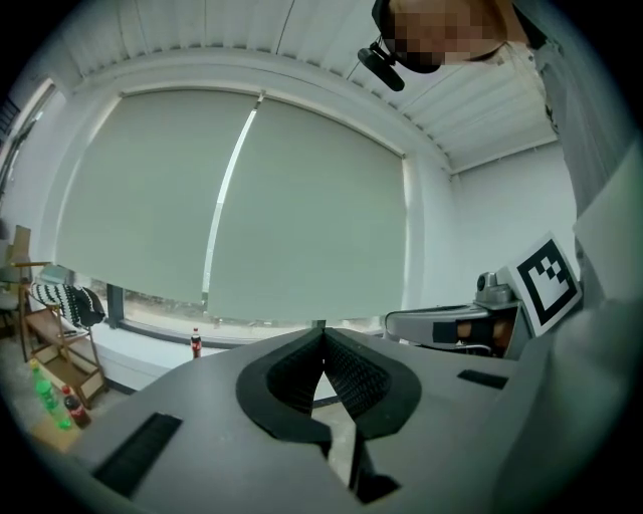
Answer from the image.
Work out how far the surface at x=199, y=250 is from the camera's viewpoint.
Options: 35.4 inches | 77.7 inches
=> 35.4 inches
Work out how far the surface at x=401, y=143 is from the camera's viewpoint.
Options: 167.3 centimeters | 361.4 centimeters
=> 167.3 centimeters
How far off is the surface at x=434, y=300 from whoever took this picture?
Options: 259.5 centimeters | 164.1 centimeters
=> 164.1 centimeters
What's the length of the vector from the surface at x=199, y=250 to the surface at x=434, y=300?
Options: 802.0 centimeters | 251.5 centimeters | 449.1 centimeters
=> 251.5 centimeters
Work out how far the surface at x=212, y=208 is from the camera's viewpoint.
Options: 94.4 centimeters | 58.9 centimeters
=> 94.4 centimeters
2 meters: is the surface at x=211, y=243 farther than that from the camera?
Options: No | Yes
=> No
